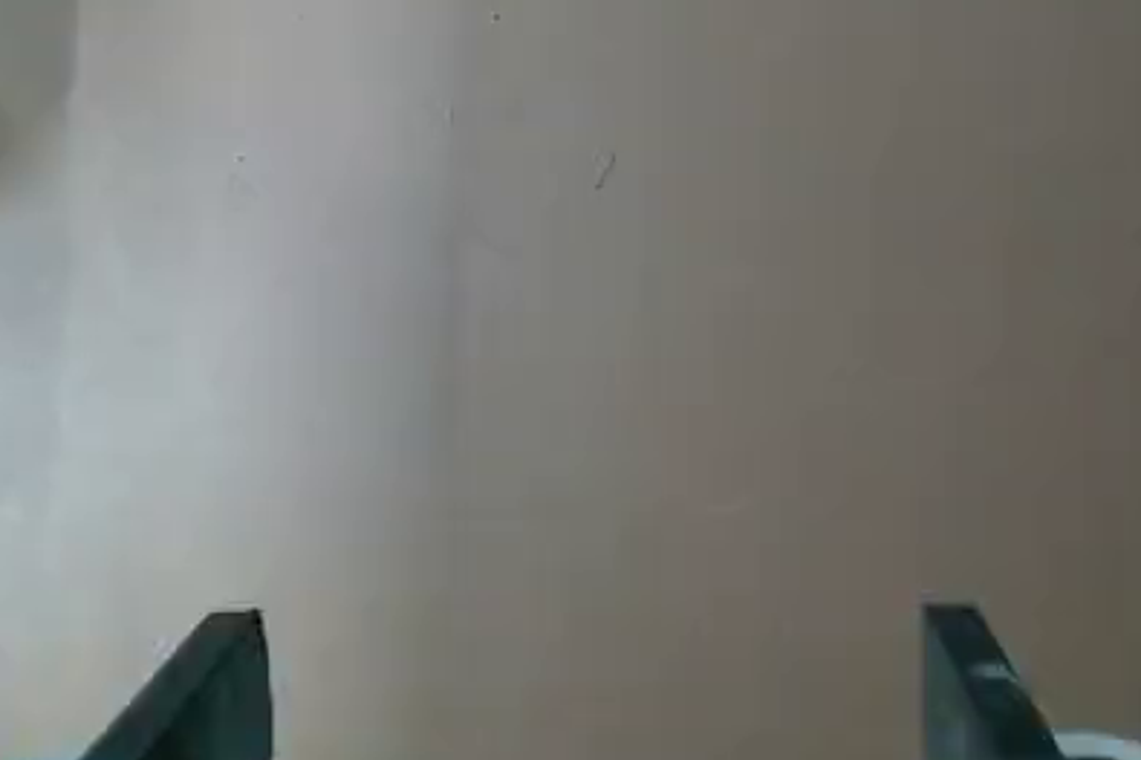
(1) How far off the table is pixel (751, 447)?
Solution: ~0 millimetres
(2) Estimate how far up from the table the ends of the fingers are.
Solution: ~439 millimetres
